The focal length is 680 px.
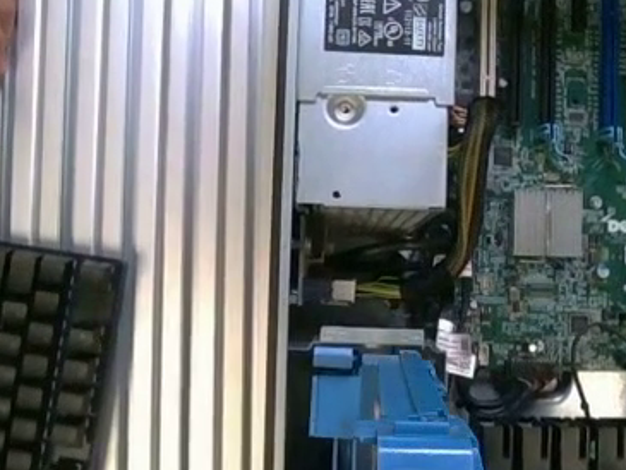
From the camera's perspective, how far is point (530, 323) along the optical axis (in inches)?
16.23

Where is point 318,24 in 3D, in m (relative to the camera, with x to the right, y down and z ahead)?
(0.002, -0.086, 0.281)

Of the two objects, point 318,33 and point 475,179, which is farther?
point 475,179

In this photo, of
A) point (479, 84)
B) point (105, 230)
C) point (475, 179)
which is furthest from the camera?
point (105, 230)

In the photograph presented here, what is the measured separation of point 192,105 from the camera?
454 millimetres

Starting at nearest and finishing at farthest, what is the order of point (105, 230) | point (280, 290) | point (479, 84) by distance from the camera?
point (280, 290) < point (479, 84) < point (105, 230)

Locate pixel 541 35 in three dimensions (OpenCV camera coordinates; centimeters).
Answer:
(14.5, -12.7, 42.3)

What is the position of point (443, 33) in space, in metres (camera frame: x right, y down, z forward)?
(0.054, -0.084, 0.280)

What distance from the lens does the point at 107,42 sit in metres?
0.457

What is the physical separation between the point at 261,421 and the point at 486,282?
0.170 m

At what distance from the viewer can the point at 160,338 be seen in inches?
17.49

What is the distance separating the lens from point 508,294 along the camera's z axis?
0.414 meters

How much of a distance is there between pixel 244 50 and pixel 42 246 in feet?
0.600

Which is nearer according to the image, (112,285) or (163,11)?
(112,285)

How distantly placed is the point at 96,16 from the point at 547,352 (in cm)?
36.4

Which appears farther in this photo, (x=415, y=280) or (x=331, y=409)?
(x=415, y=280)

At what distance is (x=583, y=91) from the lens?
0.422 metres

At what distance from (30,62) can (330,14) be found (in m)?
0.261

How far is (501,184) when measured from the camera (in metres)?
0.419

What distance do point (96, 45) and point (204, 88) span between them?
7.6cm

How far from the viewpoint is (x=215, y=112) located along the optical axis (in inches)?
17.82

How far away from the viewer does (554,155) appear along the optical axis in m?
0.418

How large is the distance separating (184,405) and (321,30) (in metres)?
0.268
